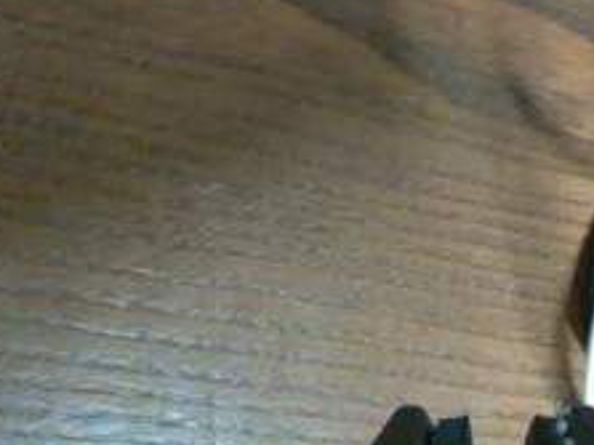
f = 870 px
The surface at (150, 243) and the surface at (41, 345) are 0.020 metres apart.
The surface at (115, 131) and the surface at (46, 275) are 0.022 metres apart.
The surface at (451, 262) and the surface at (283, 198) are 0.031 metres apart.
As far as I can tell, the surface at (528, 331) is 0.154 metres from the camera.
Measured from the camera, the surface at (115, 131) is 0.131 metres away.
